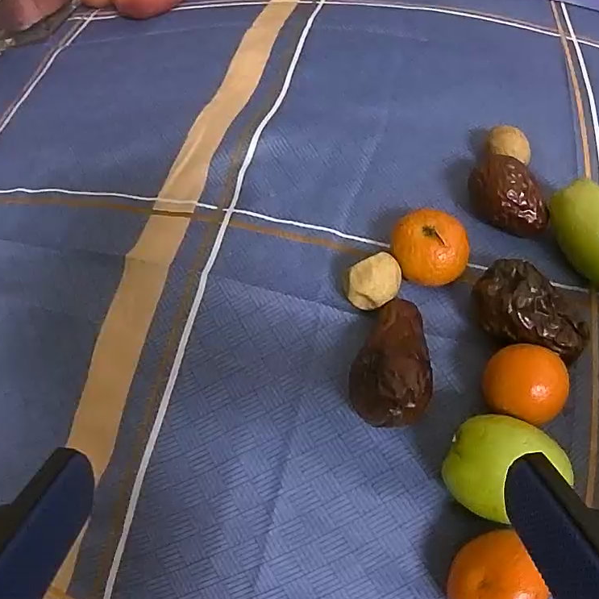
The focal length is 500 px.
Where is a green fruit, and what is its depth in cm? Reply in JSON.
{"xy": [490, 443], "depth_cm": 15.8}
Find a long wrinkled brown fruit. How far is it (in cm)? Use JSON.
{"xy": [392, 381], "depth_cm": 17.6}
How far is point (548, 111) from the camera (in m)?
0.259
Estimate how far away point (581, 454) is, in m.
0.177
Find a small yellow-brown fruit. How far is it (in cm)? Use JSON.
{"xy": [374, 280], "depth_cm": 20.6}
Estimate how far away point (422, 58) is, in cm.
29.3
